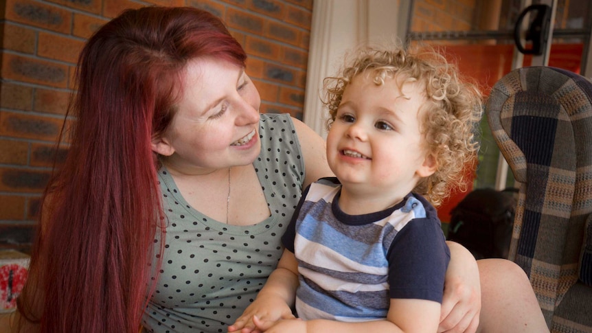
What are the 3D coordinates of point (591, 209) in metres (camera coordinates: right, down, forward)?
(0.77, 0.11, 1.51)

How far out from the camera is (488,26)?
143 inches

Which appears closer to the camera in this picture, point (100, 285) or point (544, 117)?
point (100, 285)

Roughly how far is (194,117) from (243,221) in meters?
0.28

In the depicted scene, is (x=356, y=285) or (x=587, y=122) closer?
(x=356, y=285)

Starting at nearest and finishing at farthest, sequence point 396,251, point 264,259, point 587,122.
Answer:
point 396,251 < point 264,259 < point 587,122

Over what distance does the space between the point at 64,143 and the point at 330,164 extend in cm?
176

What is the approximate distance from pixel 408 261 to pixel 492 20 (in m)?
3.04

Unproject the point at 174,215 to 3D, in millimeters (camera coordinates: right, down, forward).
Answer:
(-260, 104, 1239)

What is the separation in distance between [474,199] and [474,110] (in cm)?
217

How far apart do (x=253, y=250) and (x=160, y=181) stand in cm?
25

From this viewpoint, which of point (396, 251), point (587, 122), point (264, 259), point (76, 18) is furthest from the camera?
point (76, 18)

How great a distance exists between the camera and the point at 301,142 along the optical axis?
57.9 inches

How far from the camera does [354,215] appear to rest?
1.08 meters

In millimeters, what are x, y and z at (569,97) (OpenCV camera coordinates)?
(740, -188, 1571)

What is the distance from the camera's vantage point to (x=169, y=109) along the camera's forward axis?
1147mm

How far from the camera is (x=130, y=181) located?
1.11m

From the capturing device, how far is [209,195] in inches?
51.7

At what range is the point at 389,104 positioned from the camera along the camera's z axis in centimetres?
103

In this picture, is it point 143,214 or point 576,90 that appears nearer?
point 143,214

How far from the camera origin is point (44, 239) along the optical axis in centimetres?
118

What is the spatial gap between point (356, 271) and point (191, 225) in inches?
15.7

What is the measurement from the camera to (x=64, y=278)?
3.67 ft
